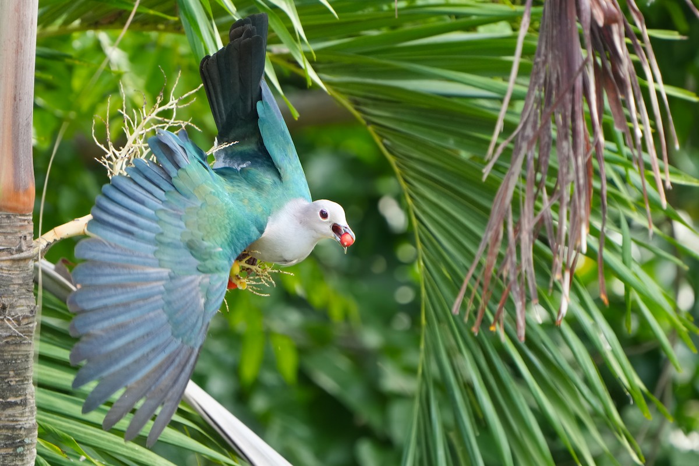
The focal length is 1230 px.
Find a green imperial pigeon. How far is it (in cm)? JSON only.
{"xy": [190, 238], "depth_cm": 123.6}
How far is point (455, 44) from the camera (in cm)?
155.0
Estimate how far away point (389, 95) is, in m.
1.597
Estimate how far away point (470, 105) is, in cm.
155.5
